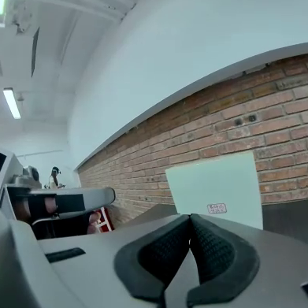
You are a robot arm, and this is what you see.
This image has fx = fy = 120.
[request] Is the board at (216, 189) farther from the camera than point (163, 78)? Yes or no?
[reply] No.
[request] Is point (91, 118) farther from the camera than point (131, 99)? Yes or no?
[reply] Yes.
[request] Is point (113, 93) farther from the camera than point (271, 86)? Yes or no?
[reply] Yes.
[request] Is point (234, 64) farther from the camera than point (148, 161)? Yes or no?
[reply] No.
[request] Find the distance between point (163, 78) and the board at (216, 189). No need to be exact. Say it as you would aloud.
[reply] Sixty-four centimetres.
